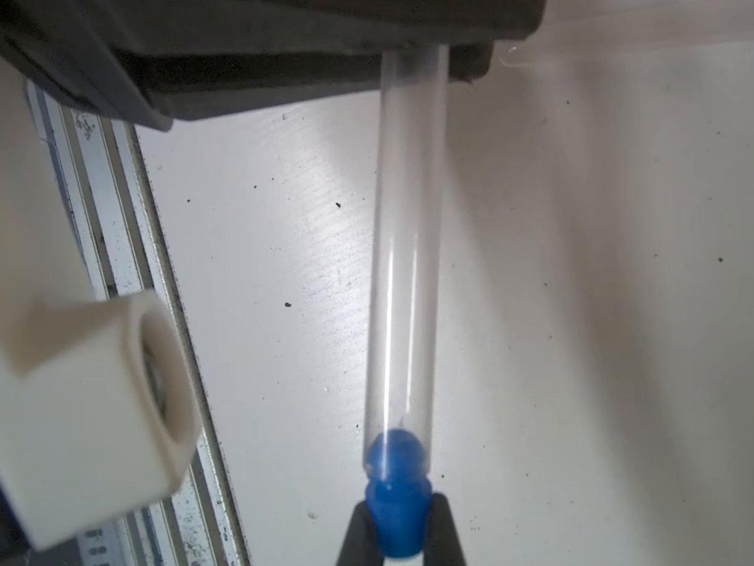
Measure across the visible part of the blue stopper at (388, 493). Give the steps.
Real size: about 1.4 cm
Edge pixels: (365, 493), (431, 493)
Size in pixels = 431 - 365 = 66 px
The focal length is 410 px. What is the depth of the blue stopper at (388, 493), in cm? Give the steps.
Depth = focal length * real size / size in pixels = 410 * 1.4 / 66 = 8.7 cm
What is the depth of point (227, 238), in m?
0.237
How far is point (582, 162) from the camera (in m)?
0.180
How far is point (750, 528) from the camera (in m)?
0.168
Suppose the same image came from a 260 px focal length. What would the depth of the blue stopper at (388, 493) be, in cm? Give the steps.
Depth = focal length * real size / size in pixels = 260 * 1.4 / 66 = 5.5 cm
